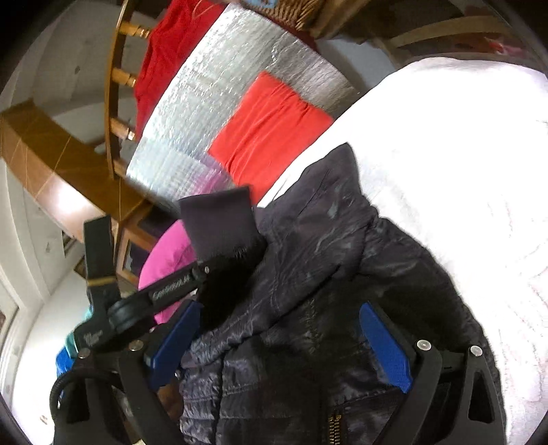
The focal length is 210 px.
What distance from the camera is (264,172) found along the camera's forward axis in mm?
644

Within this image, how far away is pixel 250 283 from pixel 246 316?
0.123 ft

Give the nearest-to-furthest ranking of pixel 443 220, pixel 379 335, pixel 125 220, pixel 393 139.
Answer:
pixel 379 335, pixel 443 220, pixel 393 139, pixel 125 220

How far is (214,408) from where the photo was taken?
0.175m

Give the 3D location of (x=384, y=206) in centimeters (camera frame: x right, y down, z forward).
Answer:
(10.1, -3.3, 17.9)

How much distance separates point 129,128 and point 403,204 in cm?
120.1

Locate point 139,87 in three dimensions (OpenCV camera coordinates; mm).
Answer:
(-606, -679, 589)

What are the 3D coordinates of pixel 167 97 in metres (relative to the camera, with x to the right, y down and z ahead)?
(-0.455, -0.601, 0.640)

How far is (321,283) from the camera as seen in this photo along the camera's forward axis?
0.512 feet

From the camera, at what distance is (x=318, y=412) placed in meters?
0.098

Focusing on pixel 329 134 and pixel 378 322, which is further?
pixel 329 134

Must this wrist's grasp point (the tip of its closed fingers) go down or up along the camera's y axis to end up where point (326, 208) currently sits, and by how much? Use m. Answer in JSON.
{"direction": "up", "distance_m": 0.066}

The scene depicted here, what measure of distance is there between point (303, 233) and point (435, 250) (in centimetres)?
11.4

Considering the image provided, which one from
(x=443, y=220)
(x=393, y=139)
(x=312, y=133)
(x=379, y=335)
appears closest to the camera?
(x=379, y=335)

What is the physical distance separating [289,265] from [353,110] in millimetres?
392

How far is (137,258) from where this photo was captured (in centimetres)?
95.0

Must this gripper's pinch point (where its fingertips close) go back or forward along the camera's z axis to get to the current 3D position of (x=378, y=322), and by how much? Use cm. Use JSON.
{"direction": "back", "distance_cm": 4.8}

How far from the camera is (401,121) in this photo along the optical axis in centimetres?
20.9

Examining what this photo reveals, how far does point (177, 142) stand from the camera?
78.2 centimetres

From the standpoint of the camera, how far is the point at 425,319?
8.9 cm

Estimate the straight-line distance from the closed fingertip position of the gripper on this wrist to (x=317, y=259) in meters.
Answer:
0.040

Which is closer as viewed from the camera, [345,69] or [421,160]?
[421,160]

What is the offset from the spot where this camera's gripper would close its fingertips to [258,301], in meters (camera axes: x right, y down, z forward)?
(-0.018, 0.019, 0.058)

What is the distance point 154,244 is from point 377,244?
99.3 centimetres

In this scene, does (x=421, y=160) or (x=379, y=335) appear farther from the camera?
(x=421, y=160)

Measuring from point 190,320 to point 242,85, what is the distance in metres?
0.841

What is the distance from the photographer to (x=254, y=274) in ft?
0.724
